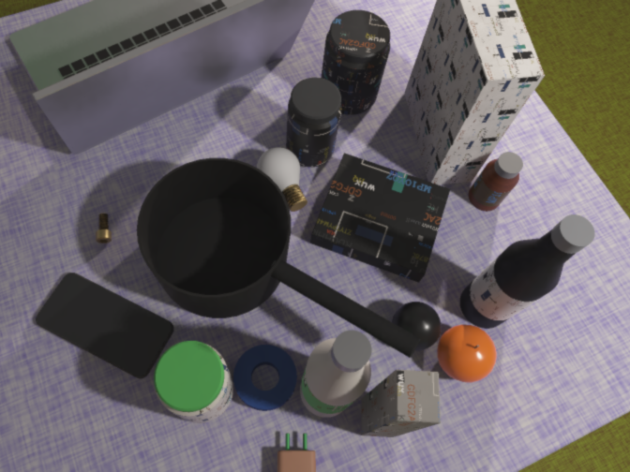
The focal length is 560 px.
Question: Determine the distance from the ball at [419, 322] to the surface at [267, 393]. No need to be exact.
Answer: about 19 cm

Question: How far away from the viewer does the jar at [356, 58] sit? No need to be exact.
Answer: about 69 cm

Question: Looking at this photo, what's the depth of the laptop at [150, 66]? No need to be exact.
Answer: about 60 cm

